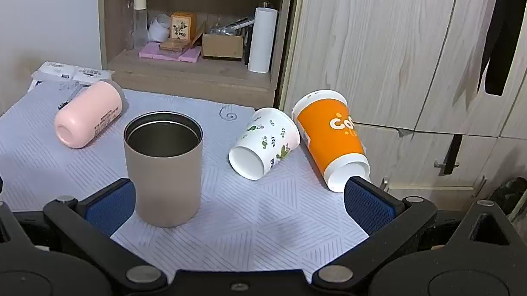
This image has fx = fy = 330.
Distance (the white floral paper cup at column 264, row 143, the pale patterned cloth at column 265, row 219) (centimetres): 9
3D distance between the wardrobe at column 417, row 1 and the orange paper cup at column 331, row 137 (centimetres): 47
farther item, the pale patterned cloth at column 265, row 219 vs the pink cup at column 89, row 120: pink cup
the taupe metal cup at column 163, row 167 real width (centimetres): 7
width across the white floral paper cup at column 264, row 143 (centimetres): 6
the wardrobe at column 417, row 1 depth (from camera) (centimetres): 63
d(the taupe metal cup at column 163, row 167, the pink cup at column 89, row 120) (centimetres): 19
